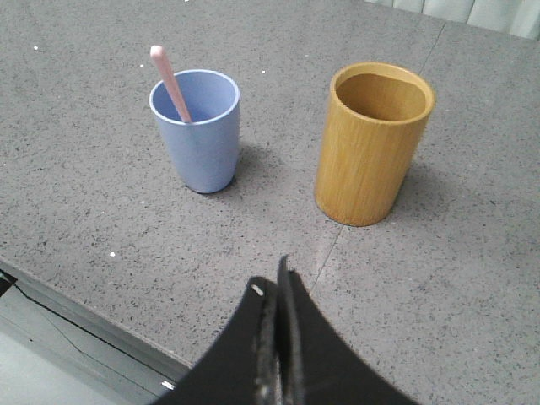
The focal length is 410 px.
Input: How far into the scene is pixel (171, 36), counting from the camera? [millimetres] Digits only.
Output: 630
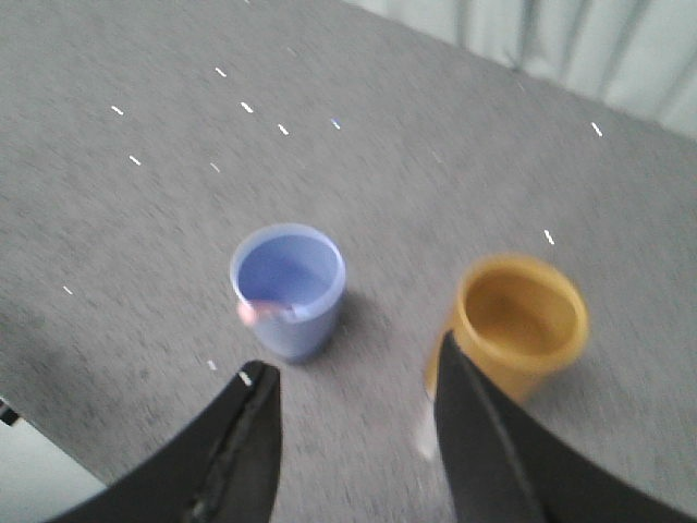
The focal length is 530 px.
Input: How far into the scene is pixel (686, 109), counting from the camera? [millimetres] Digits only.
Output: 608
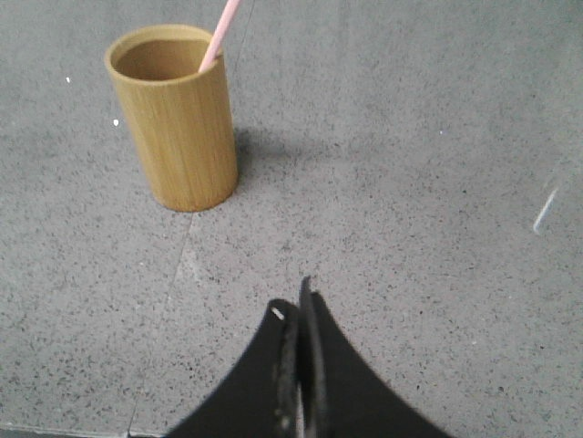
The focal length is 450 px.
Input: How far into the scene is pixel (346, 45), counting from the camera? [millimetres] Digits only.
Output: 568
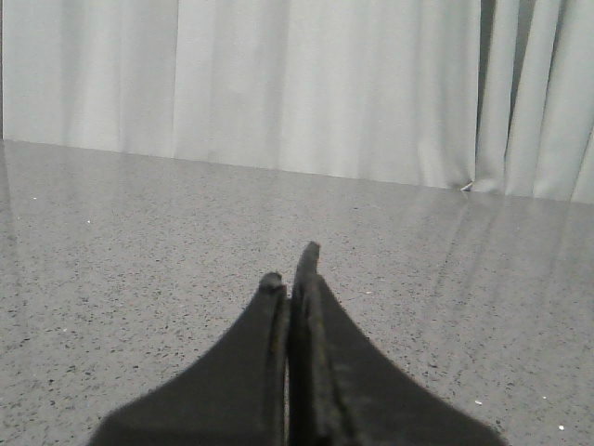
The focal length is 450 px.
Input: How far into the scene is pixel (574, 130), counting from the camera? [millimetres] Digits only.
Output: 771
